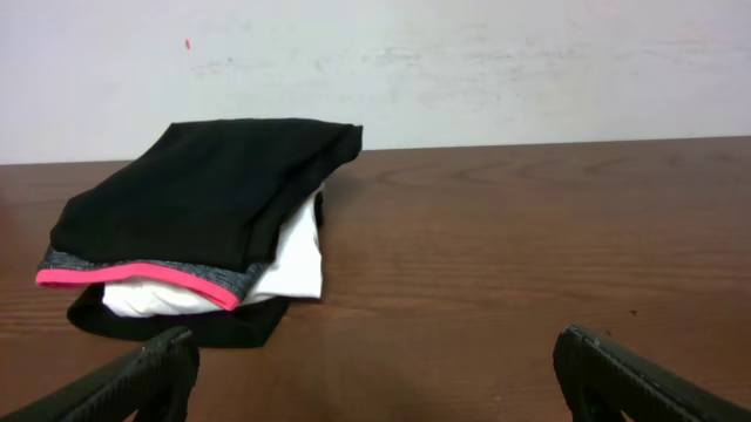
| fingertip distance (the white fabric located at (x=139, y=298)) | 26.4 cm |
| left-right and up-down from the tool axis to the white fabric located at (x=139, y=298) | 18.1 cm left / 11.2 cm down |
